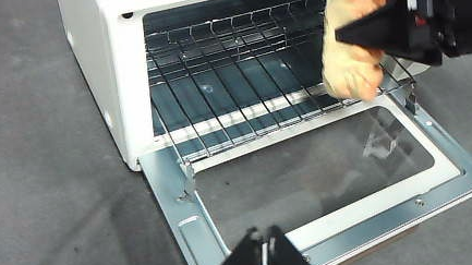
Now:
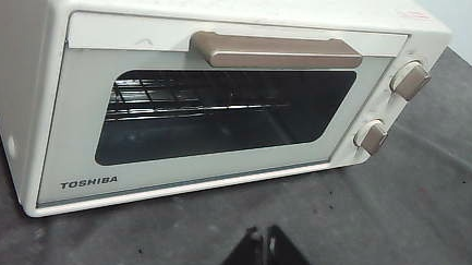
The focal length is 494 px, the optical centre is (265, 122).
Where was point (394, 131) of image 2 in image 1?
hidden
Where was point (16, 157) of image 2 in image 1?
[113, 126]
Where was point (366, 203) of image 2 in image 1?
[433, 108]
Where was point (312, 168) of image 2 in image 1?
hidden
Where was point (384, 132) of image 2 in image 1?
hidden
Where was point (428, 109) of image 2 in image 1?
out of view
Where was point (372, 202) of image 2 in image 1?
[439, 106]
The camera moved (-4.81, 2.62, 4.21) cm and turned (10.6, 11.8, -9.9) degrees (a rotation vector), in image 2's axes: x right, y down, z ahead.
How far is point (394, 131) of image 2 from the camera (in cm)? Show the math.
Same point in image 1: hidden, so can't triangulate
Estimated depth: about 71.0 cm
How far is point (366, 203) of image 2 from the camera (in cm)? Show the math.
Same point in image 1: (433, 108)
Lens distortion: small
With the camera's turn undone = (433, 108) rotated by (-10.6, -11.8, 9.9) degrees = (320, 218)
Shift in x = 320 - 366 = -46 px
Pixels from centre = 320 - 265 = 55 px
Depth = (focal length * move right - pixels from centre * move ahead) / shift = (494 * (-4.81) - 55 * 4.21) / (-46) = (-2376.14 - 231.55) / (-46) = -2607.69 / (-46) = 56.7 cm
